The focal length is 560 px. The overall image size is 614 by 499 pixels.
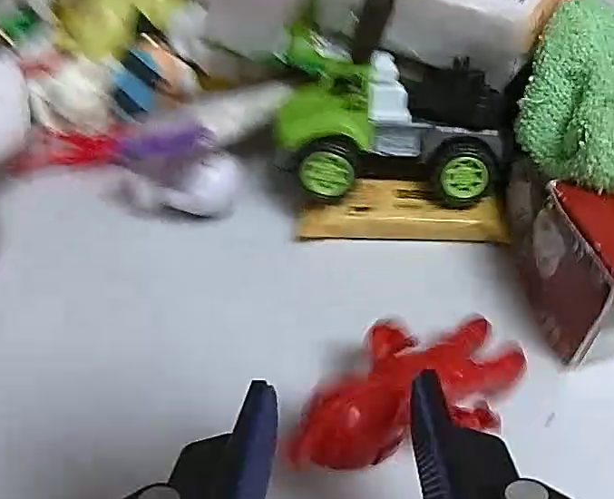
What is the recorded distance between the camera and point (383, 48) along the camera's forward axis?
8.97 inches

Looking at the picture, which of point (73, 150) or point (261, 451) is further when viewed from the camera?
point (73, 150)

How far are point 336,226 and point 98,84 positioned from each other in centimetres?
15.8

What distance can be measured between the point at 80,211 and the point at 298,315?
0.394 ft

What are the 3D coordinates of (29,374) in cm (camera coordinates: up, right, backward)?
(-4.6, -10.5, -18.9)

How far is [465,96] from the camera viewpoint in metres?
0.205

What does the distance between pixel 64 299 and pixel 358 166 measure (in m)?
0.131

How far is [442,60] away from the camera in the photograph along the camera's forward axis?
8.61 inches

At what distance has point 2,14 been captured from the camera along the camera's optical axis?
1.053ft

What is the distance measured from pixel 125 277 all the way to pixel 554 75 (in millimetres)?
186

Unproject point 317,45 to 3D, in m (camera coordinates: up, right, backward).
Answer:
(0.091, 0.004, -0.241)

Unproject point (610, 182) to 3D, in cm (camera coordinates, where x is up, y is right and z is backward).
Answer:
(2.3, 10.2, -17.0)

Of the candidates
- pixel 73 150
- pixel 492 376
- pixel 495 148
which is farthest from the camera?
pixel 73 150

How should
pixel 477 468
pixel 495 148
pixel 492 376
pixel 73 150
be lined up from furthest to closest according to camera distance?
pixel 73 150 > pixel 495 148 > pixel 492 376 > pixel 477 468

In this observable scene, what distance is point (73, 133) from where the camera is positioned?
0.283 metres

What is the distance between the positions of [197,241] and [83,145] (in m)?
0.096

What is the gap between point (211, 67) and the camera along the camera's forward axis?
0.273 m

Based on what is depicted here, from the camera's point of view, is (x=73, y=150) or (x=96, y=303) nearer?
(x=96, y=303)

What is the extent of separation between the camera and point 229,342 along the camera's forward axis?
0.649 ft

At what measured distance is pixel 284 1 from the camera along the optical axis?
212 mm

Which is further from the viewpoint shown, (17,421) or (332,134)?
(332,134)

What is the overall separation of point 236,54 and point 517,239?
0.523 ft

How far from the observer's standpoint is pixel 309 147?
0.710 ft
